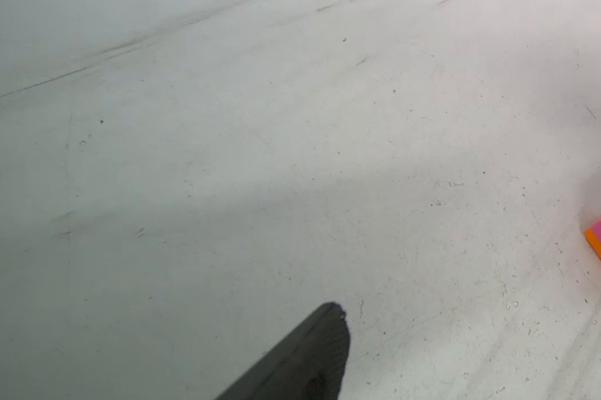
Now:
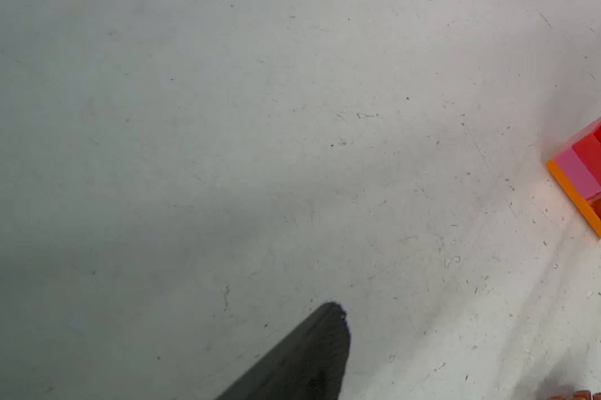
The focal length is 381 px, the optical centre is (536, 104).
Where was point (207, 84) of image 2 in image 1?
[358, 156]
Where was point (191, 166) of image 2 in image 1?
[346, 212]
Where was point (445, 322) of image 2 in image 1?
[506, 354]
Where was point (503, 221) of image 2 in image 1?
[552, 278]
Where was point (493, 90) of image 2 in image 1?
[547, 170]
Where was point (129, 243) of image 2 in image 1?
[310, 261]
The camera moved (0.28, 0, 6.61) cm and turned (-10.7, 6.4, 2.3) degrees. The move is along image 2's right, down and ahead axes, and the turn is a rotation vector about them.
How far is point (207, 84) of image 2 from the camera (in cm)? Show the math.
In image 1: (358, 156)
Lens distortion: small
Without the rotation = (358, 156) rotated by (10.7, -6.4, -2.3) degrees = (306, 94)
Parallax in x = 306 - 207 = 99 px
Pixels from centre = 306 - 536 = -230 px
Depth = (focal length * move right - pixels from centre * move ahead) / parallax = (381 * 0.28 - (-230) * 6.61) / 99 = (106.68 - (-1520.3)) / 99 = 1626.98 / 99 = 16.4 cm
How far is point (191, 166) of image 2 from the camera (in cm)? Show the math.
In image 1: (346, 212)
Lens distortion: small, but non-square pixels can throw off triangulation
Depth ≈ 15.1 cm
